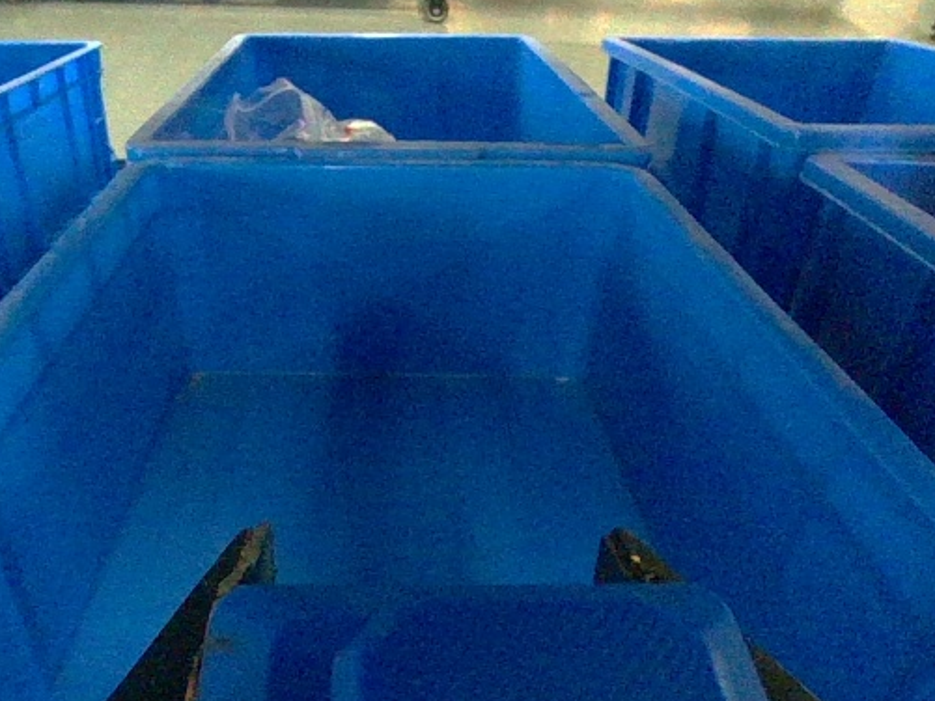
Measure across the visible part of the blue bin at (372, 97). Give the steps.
Physical size ≈ 34.1 cm
Endpoints: (176, 97), (600, 99)
Apparent size = √((600 - 176)² + (99 - 97)²) = 424 px
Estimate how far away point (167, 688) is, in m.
0.066
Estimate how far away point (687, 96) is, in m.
0.639
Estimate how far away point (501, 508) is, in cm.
42.9
